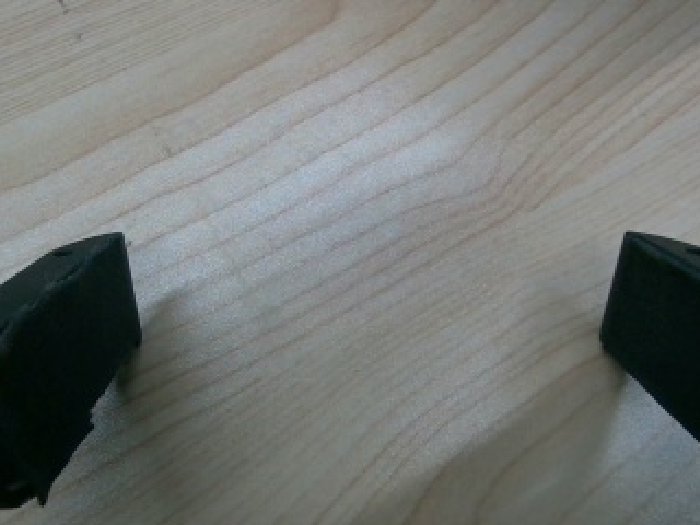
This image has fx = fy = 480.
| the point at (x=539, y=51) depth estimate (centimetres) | 12.7 |
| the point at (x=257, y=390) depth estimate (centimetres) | 9.2 |
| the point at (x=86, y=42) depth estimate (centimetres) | 12.2 |
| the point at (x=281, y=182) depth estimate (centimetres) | 10.9 |
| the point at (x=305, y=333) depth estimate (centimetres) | 9.6 |
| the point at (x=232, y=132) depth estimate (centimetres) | 11.3 |
